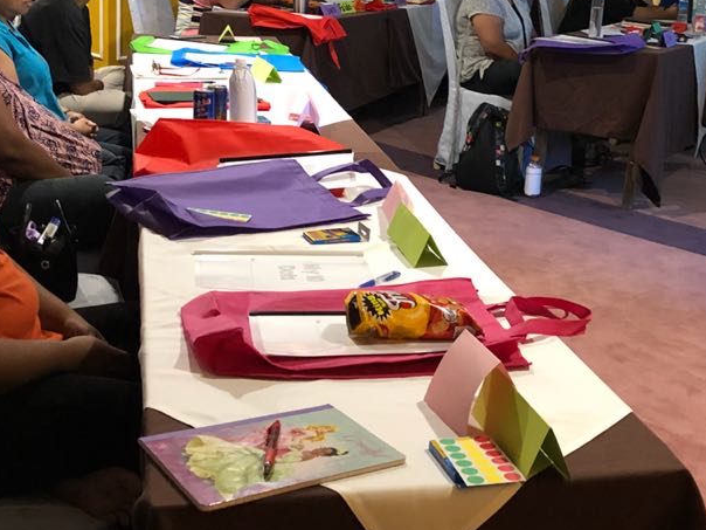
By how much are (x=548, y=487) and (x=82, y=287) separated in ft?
4.31

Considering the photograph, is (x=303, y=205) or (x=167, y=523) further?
(x=303, y=205)

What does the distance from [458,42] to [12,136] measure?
2738 millimetres

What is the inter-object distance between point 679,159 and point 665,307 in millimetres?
2249

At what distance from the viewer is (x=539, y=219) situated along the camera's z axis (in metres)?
4.40

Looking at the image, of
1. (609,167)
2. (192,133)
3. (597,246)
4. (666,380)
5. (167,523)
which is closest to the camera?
(167,523)

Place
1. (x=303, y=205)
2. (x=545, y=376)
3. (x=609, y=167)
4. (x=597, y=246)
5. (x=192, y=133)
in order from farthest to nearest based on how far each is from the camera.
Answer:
(x=609, y=167)
(x=597, y=246)
(x=192, y=133)
(x=303, y=205)
(x=545, y=376)

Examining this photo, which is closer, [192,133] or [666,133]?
[192,133]

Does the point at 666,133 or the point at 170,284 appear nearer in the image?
the point at 170,284

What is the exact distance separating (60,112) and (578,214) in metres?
2.21

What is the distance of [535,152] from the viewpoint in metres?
4.67

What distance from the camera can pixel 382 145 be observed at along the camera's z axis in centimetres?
550

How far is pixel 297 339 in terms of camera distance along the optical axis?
4.77 ft

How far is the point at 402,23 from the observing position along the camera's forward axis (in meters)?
5.87

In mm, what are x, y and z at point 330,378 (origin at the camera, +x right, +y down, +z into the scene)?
(-27, 140, 1375)

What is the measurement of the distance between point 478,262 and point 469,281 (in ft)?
0.55

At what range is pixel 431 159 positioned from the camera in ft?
17.5

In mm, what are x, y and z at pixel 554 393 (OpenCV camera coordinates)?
(252, 159, 1361)

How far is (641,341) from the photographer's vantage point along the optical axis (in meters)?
3.20

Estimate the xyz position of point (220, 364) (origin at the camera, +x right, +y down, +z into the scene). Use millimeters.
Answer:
(-163, 121, 1376)

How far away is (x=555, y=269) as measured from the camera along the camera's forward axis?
3.78 m

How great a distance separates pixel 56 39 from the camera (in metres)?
3.68

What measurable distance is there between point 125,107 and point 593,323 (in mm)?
1613
